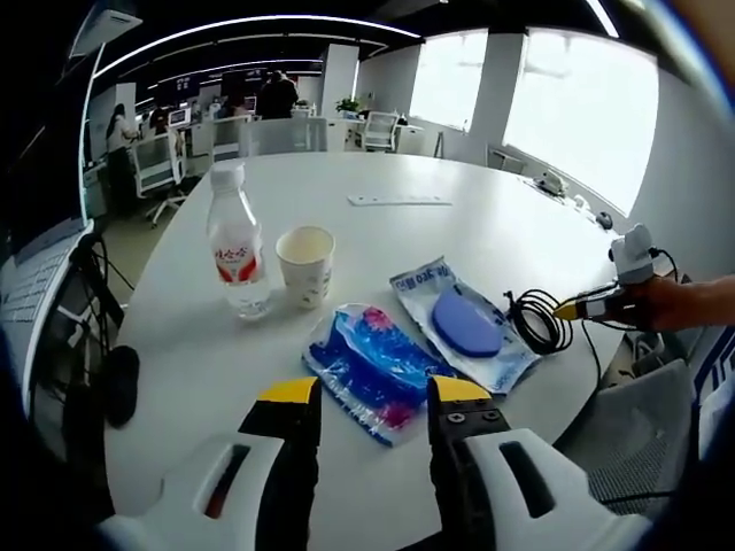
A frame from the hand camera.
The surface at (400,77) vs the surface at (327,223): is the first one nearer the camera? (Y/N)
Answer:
N
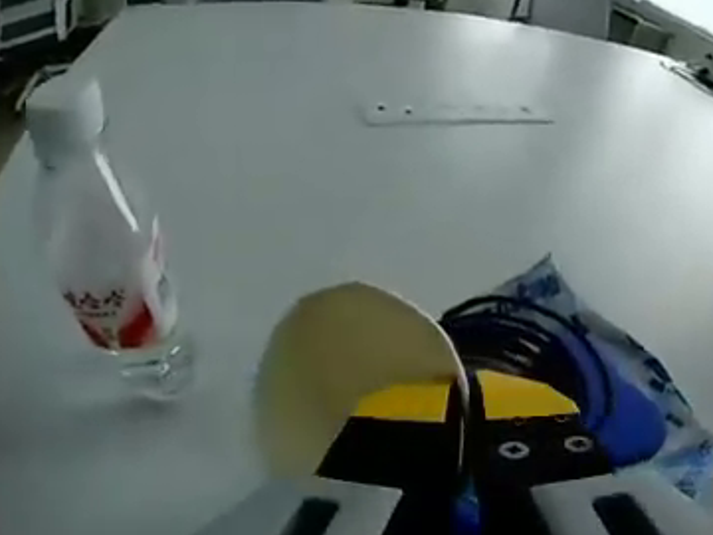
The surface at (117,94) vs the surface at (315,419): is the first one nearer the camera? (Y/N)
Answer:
N
